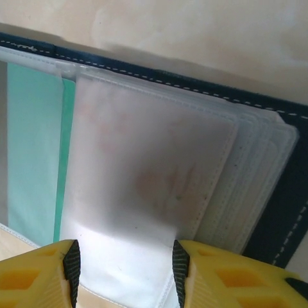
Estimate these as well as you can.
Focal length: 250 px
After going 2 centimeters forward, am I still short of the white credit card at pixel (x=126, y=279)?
No
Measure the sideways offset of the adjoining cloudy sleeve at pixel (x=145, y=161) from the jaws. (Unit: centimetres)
The sideways correction needed to align the end effector with the adjoining cloudy sleeve at pixel (x=145, y=161) is 0.6 centimeters to the right.
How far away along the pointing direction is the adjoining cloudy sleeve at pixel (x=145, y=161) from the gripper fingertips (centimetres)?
The approach-axis offset between the TCP and the adjoining cloudy sleeve at pixel (x=145, y=161) is 1.1 centimeters.
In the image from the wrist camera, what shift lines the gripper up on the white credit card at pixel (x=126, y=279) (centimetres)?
The lateral and vertical move bringing the gripper in line with the white credit card at pixel (x=126, y=279) is 0.1 centimeters to the left and 2.5 centimeters down.
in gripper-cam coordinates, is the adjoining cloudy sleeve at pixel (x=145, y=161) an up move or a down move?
In the wrist camera image, pointing straight at the adjoining cloudy sleeve at pixel (x=145, y=161) requires the gripper to move up.
